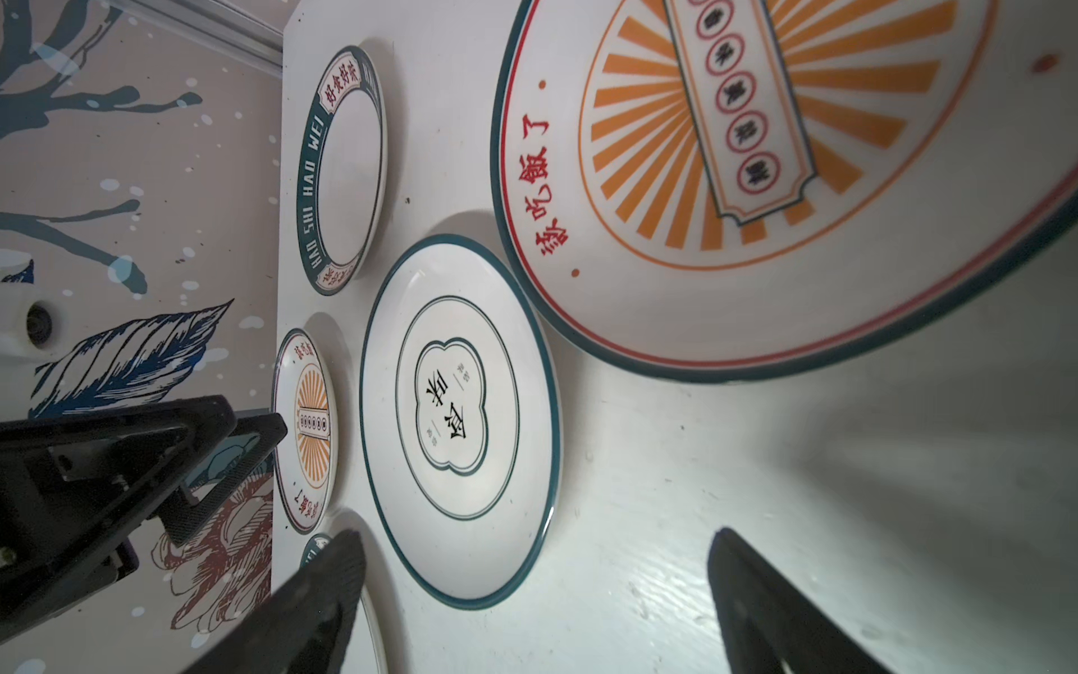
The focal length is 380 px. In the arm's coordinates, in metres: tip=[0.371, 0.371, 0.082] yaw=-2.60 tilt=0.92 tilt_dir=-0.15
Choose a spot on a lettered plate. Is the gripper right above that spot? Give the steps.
Lettered plate: pixel (458, 391)
Where the gripper would land: (654, 487)
Error right in the picture ≈ -0.116 m
Error up in the picture ≈ 0.027 m
Picture right, in the arm's axes = (cos(yaw), sin(yaw)) = (cos(-2.60), sin(-2.60)) = (-0.857, -0.516)
Picture up, in the arm's axes = (-sin(yaw), cos(yaw)) = (0.516, -0.857)
Move = error right · picture right + error up · picture up = -0.116 · (-0.857, -0.516) + 0.027 · (0.516, -0.857) = (0.113, 0.037) m
Goal = tip + move = (0.371, 0.371) + (0.113, 0.037) = (0.484, 0.408) m
Distance to move = √(0.113² + 0.037²) = 0.119 m
Lined up (within 0.02 m)? 0.119 ≥ 0.02, so no
